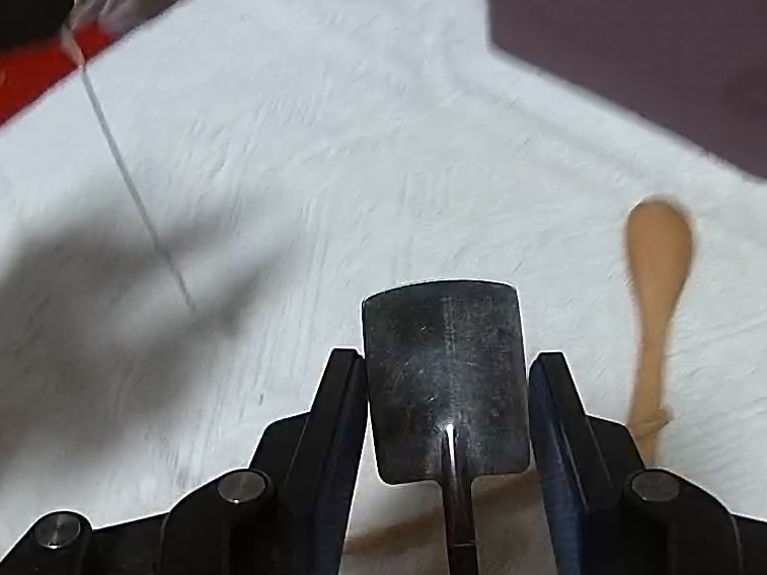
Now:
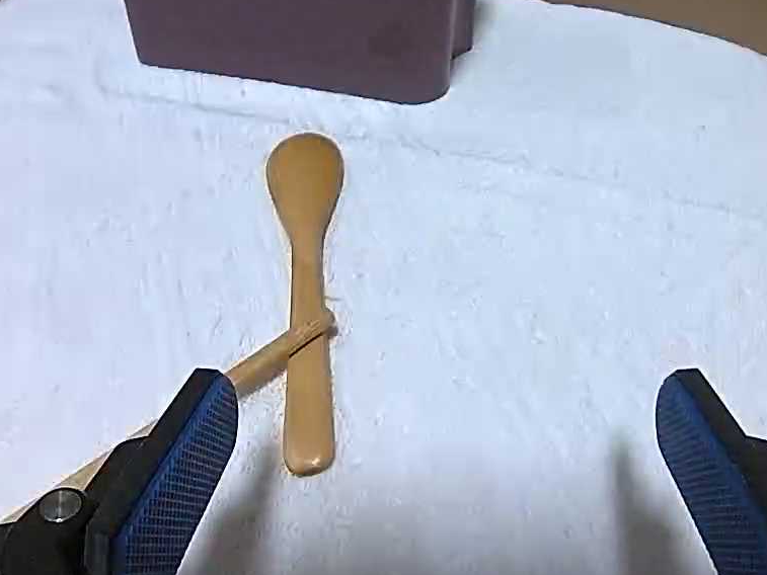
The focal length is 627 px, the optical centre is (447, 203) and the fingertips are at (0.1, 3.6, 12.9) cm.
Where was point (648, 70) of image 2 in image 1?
out of view
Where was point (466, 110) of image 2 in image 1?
out of view
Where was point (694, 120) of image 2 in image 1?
out of view
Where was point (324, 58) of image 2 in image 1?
[683, 104]
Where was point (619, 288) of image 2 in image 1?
out of view
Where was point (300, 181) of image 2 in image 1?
[657, 258]
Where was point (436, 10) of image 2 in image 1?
out of view
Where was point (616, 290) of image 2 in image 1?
out of view
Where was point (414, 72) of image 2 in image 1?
[764, 149]
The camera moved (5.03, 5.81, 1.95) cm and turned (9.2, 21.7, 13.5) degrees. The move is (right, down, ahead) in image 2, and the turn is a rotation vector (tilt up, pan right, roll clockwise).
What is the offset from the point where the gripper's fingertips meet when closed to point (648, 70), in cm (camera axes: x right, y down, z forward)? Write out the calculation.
Same point in image 1: out of view, so can't triangulate
Depth by eye ≈ 30.6 cm
Right of the camera ≈ 10.4 cm
Down from the camera ≈ -6.9 cm
From the fingertips = (right, down, depth) - fingertips = (10.4, -6.9, 30.6) - (0.1, 3.6, 12.9) = (10.3, -10.5, 17.7) cm
Between the fingers? no
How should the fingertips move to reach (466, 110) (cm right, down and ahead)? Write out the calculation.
Same point in image 1: out of view, so can't triangulate
Depth by eye ≈ 27.1 cm
Right of the camera = (x - centre x) * depth / focal length = (466 - 447) * 27.1 / 627 = 0.8 cm
Down from the camera = (y - centre y) * depth / focal length = (110 - 203) * 27.1 / 627 = -4.0 cm
From the fingertips = (right, down, depth) - fingertips = (0.8, -4.0, 27.1) - (0.1, 3.6, 12.9) = (0.7, -7.6, 14.2) cm
Between the fingers? no
